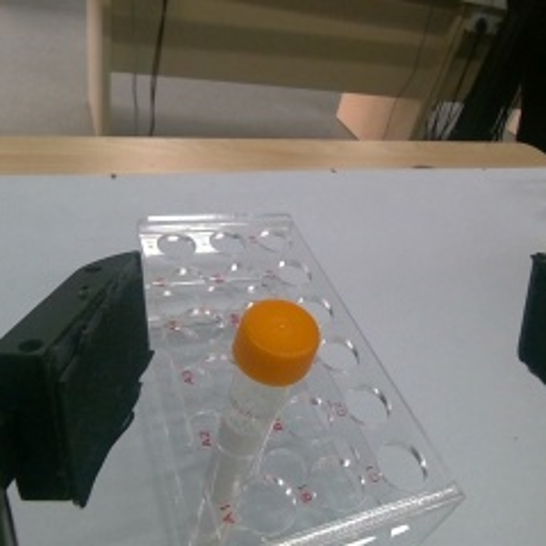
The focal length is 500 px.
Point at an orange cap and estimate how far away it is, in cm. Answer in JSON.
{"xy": [278, 335], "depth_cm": 12.3}
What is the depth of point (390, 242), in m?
0.40
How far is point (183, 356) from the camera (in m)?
0.18
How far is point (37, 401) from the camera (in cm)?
6.4
